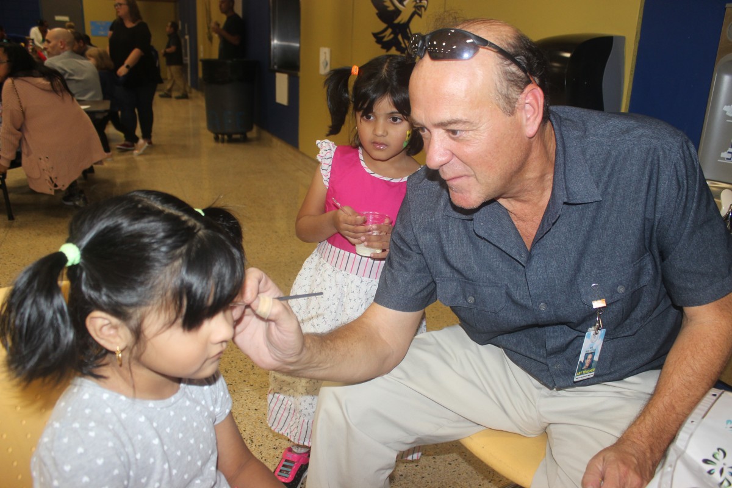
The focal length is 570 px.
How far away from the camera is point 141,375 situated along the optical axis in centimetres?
107

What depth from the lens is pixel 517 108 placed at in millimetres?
1329

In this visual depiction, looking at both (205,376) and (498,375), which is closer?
(205,376)

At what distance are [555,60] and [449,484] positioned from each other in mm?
1632

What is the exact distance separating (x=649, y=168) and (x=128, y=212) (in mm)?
1159

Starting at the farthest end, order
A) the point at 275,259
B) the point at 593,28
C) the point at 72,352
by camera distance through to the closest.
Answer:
the point at 275,259
the point at 593,28
the point at 72,352

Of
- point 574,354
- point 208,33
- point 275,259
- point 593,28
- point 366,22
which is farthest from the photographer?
point 208,33

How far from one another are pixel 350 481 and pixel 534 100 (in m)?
1.05

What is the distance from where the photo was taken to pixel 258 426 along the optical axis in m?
2.20

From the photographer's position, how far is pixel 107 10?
1605cm

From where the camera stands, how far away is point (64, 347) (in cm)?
92

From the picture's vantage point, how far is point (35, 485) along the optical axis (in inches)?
36.6

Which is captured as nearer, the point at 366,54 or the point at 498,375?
the point at 498,375

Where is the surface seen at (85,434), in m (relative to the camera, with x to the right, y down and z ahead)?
(-0.47, 0.32, 0.95)

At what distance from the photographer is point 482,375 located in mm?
1559

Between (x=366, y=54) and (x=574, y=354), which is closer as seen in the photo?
(x=574, y=354)

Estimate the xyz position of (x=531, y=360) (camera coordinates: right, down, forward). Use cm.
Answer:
(44, 31, 150)

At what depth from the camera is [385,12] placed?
14.0 feet

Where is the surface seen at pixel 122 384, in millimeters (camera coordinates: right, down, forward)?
(-449, 260, 1045)

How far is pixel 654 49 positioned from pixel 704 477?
184cm

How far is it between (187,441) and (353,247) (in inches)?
39.1

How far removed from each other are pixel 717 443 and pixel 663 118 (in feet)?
5.40

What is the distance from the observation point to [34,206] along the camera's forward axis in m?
4.65
